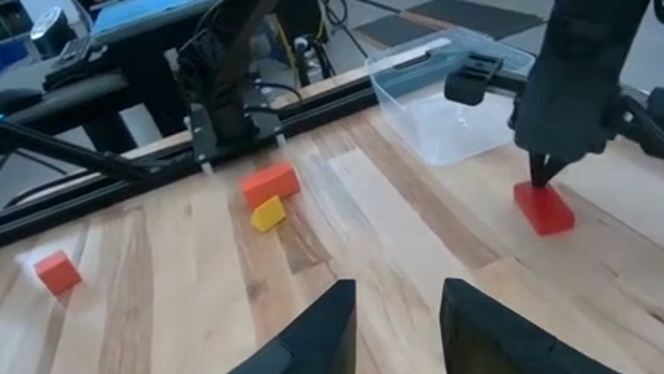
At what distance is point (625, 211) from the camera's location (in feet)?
1.240

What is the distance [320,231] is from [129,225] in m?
0.262

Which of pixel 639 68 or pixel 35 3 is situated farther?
pixel 35 3

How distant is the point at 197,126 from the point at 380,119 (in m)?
0.283

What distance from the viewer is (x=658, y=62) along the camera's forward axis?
238.8 cm

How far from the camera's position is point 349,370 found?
0.086 m

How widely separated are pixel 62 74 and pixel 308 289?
0.887m

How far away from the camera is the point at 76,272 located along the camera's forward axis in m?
0.515

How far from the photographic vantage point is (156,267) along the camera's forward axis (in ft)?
1.620

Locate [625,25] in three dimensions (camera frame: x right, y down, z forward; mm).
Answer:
(179, -98, 286)

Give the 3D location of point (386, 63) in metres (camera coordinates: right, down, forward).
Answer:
(0.078, -0.174, 0.687)

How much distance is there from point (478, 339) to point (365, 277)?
0.325m

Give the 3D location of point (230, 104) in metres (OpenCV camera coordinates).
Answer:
(-0.133, -0.107, 0.643)

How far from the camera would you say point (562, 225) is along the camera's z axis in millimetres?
380

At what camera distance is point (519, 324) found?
77 millimetres

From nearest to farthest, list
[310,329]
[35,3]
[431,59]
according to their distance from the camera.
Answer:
[310,329]
[431,59]
[35,3]

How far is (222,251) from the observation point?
48.8cm

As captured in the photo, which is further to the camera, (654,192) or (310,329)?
(654,192)

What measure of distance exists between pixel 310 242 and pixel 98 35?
2.463ft

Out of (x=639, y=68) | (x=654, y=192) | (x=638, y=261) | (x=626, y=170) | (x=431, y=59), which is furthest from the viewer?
(x=639, y=68)

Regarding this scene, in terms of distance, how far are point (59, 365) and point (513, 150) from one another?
480mm

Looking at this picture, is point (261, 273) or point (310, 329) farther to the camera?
point (261, 273)

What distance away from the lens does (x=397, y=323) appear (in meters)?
0.348
